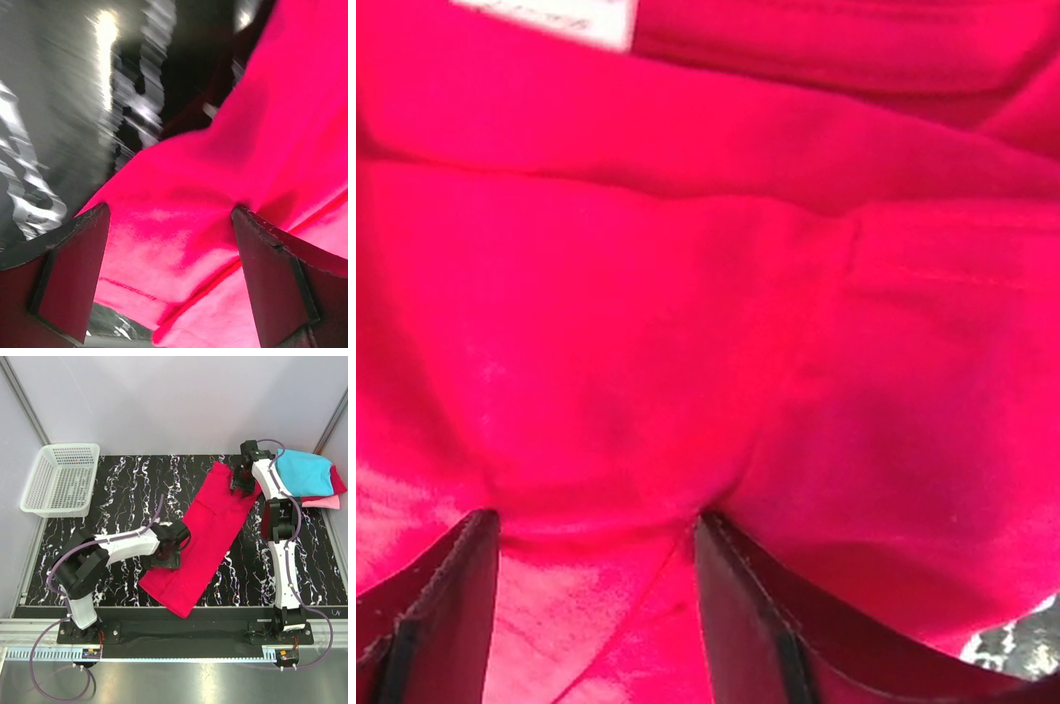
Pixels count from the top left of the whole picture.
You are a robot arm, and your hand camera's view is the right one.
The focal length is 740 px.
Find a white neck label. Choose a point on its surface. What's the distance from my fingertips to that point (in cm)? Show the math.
Where the fingertips would meet: pixel (593, 524), depth ≈ 14.9 cm
White neck label: pixel (543, 2), depth ≈ 10.4 cm
Ahead = object depth - fingertip depth = 10.4 - 14.9 = -4.5 cm
Right of the fingertips ≈ -0.7 cm
Down from the fingertips ≈ -8.0 cm
Straight-line distance = √(ahead² + right² + down²) = √((-4.5)² + (-0.7)² + (-8.0)²) = 9.2 cm
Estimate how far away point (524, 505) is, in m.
0.145
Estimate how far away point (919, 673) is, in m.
0.067
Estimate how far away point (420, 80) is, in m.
0.113
